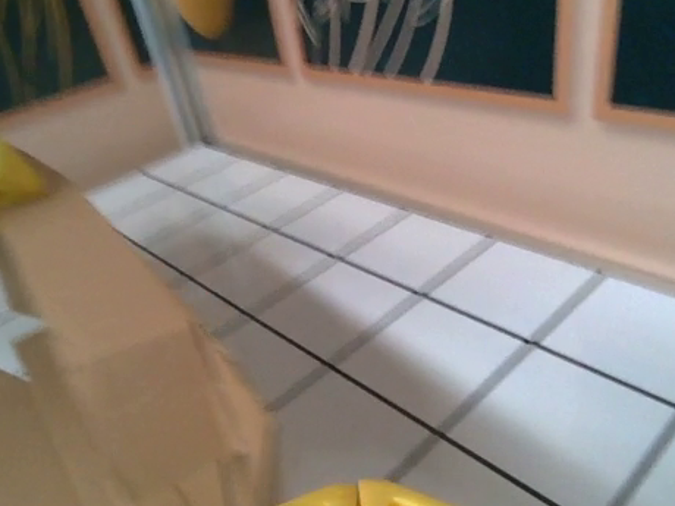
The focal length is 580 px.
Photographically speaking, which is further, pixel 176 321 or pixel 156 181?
pixel 156 181

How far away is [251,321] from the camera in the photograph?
1.526 ft

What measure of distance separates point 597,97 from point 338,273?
24.2 centimetres

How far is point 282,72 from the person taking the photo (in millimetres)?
698

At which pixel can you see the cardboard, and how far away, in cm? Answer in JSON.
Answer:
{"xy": [97, 365], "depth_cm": 18.8}

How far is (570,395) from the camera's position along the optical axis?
0.34 meters

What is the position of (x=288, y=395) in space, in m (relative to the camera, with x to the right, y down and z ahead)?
(-0.033, 0.097, 0.388)

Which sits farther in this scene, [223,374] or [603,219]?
[603,219]

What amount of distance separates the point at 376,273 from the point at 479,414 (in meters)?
0.18

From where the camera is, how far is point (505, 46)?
1.526 ft

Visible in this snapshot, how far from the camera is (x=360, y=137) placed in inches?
25.40

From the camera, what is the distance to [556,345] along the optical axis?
383 mm

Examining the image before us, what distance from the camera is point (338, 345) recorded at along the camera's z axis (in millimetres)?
423

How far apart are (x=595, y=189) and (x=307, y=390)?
0.902 feet

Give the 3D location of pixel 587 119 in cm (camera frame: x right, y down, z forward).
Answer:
(18.8, -10.0, 43.9)

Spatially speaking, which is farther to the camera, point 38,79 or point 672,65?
point 38,79

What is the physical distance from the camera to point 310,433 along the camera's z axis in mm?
356

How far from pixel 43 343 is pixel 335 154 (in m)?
0.37
